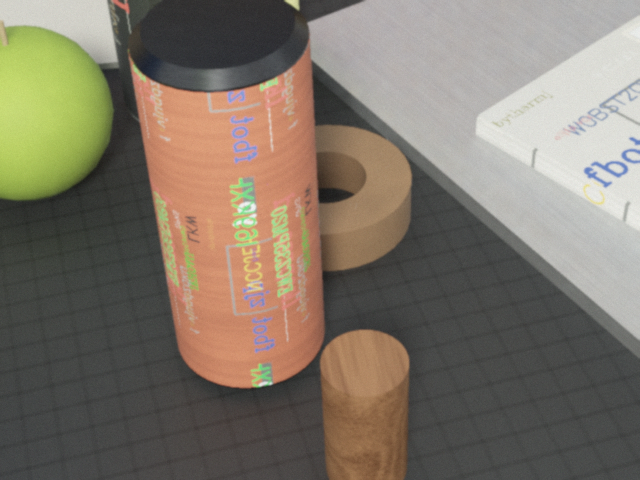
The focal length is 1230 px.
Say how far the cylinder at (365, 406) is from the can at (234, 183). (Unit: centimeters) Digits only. 7.6
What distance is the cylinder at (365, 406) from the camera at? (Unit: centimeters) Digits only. 36.1
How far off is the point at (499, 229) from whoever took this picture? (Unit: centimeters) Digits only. 47.9
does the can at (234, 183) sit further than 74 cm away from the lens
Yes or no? No
